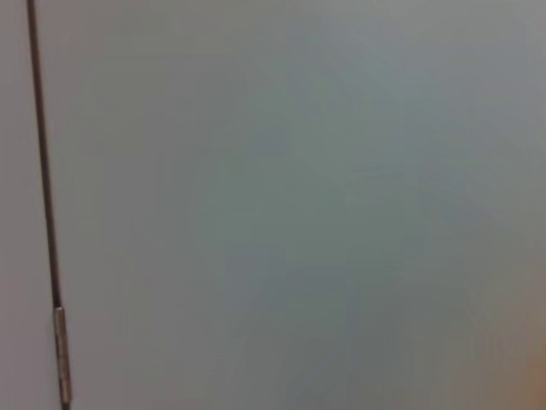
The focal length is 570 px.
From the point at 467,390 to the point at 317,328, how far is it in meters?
0.148

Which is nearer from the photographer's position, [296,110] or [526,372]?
[296,110]

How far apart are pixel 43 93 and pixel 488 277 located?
32.0 cm

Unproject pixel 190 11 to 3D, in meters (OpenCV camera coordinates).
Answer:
(-0.040, -0.094, 0.282)

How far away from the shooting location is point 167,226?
28.2 centimetres

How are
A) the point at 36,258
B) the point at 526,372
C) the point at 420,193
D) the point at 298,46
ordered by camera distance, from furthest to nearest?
the point at 526,372 → the point at 420,193 → the point at 298,46 → the point at 36,258

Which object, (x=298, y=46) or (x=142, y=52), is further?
(x=298, y=46)

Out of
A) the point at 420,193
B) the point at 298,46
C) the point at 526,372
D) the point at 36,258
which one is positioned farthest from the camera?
the point at 526,372

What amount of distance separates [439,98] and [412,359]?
6.76 inches

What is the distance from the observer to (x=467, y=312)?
406 millimetres

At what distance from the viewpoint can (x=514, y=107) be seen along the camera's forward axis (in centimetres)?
42.4

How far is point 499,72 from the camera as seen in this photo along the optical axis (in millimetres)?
412

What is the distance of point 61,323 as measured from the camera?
26.8 cm

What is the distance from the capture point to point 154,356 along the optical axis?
28.3 cm

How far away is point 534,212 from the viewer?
44.3 centimetres

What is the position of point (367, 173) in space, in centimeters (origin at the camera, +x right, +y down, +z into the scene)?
(5.7, -1.9, 34.9)

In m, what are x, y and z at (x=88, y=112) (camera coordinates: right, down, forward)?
(-0.082, -0.042, 0.260)

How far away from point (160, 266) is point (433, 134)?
0.203 meters

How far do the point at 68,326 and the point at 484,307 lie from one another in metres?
0.289

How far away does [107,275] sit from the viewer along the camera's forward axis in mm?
270

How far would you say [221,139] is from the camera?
0.968 feet

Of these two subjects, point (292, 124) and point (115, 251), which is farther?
point (292, 124)
